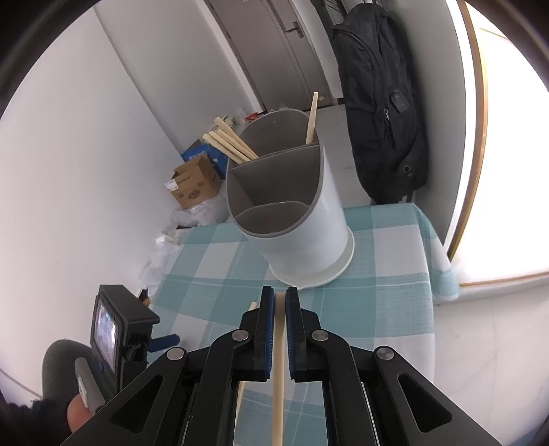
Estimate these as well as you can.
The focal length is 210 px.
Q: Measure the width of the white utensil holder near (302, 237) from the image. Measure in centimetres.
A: Maybe 10.3 cm.
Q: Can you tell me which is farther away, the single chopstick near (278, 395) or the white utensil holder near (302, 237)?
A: I'd go with the white utensil holder.
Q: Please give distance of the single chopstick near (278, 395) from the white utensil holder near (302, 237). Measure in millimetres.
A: About 128 mm, straight-line.
